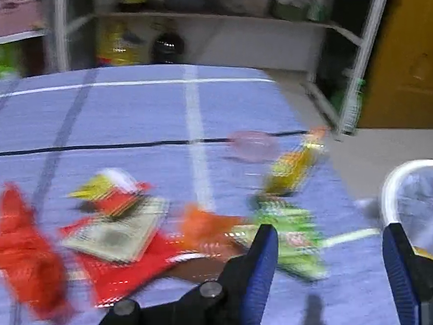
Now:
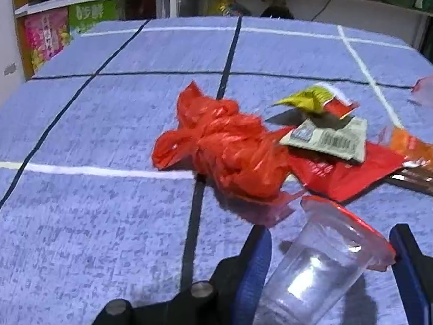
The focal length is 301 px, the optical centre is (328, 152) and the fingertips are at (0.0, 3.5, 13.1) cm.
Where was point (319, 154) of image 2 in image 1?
[92, 256]
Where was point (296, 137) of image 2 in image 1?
[78, 237]
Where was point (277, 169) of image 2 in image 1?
[44, 285]
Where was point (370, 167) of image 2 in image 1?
[147, 263]
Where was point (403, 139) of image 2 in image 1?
[196, 220]
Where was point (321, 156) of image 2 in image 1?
[98, 256]
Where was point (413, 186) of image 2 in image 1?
[191, 279]
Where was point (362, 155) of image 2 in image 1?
[136, 252]
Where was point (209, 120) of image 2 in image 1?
[1, 235]
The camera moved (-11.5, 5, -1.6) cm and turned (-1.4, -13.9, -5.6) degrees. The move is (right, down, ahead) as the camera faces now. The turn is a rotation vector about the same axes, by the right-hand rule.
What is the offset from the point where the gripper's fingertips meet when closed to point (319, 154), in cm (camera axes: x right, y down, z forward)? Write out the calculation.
Match in image 1: (92, 256)
Lens distortion: too large to triangulate
Estimated depth ≈ 20.1 cm
Right of the camera = (x − centre x) × depth ÷ focal length = (319 − 328) × 20.1 ÷ 301 = -0.6 cm
Down from the camera = (y − centre y) × depth ÷ focal length = (154 − 152) × 20.1 ÷ 301 = 0.1 cm
Offset = (right, down, depth) − fingertips = (-0.6, 0.1, 20.1) − (0.0, 3.5, 13.1) = (-0.6, -3.4, 7.0) cm
Between the fingers? no
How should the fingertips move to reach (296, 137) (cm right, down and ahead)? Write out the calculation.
Match in image 1: (78, 237)
Lens distortion: too large to triangulate
Estimated depth ≈ 20.6 cm
Right of the camera = (x − centre x) × depth ÷ focal length = (296 − 328) × 20.6 ÷ 301 = -2.2 cm
Down from the camera = (y − centre y) × depth ÷ focal length = (137 − 152) × 20.6 ÷ 301 = -1.0 cm
Offset = (right, down, depth) − fingertips = (-2.2, -1.0, 20.6) − (0.0, 3.5, 13.1) = (-2.2, -4.5, 7.5) cm
Between the fingers? no
